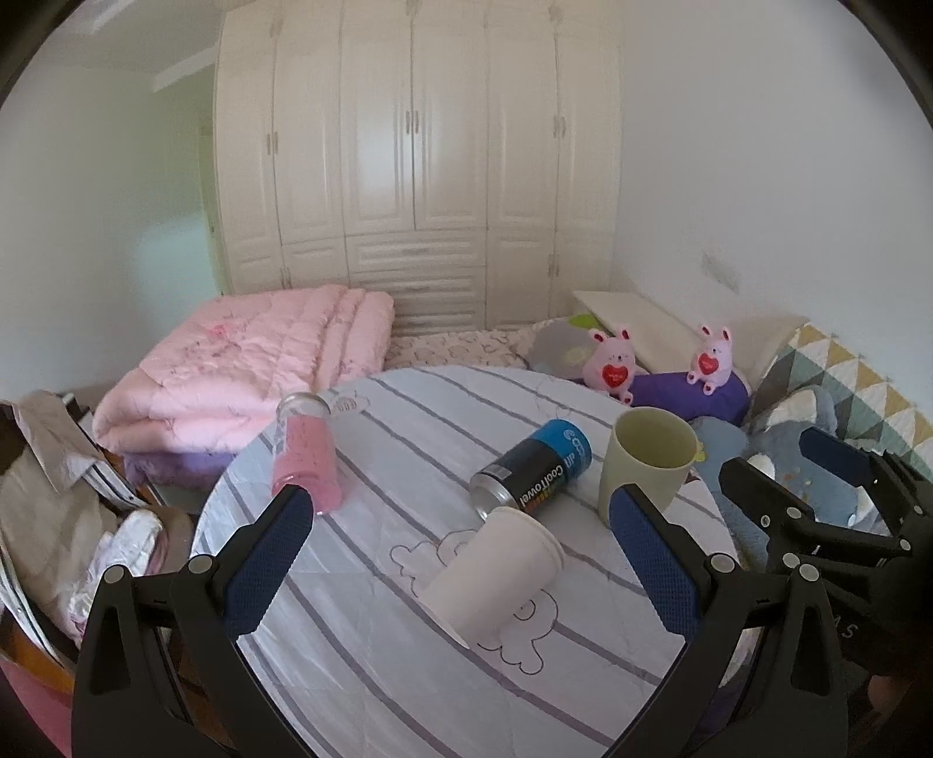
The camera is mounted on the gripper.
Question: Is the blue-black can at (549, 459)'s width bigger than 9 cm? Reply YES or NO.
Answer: NO

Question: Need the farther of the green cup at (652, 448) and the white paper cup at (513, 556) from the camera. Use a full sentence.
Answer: When the green cup at (652, 448) and the white paper cup at (513, 556) are compared by camera distance, the farther is the green cup.

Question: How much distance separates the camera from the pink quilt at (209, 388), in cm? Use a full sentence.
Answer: The pink quilt at (209, 388) is at a depth of 79.0 cm.

